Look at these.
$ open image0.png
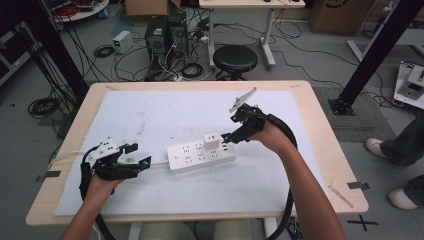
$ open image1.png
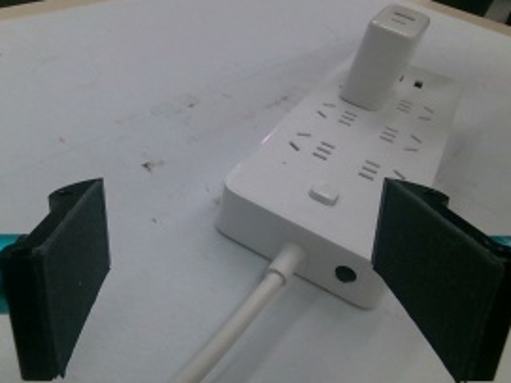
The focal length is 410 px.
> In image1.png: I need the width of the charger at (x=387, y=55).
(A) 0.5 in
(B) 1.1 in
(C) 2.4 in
B
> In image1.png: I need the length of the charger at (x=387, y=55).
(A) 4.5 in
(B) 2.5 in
B
